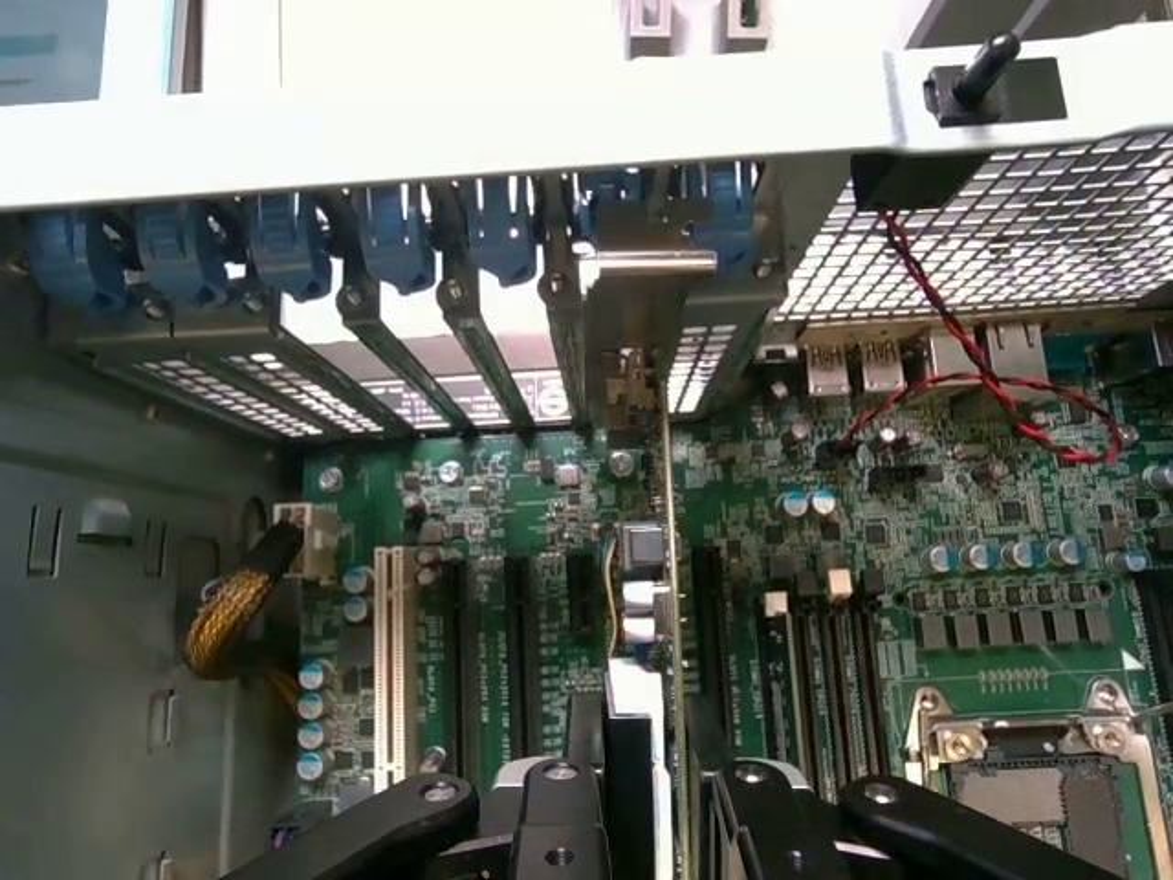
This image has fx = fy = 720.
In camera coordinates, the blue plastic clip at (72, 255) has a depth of 5.2in.
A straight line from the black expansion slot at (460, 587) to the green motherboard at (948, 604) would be 6.2in long.
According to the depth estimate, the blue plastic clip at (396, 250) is 5.2in from the camera.
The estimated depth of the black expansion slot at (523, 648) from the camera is 9.3in.
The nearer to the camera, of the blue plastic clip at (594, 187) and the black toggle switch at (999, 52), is the black toggle switch.
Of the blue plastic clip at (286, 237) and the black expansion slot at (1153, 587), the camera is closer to the blue plastic clip.
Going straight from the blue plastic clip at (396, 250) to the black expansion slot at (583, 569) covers 5.2in.
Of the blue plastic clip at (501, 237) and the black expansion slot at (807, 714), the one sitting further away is the black expansion slot.
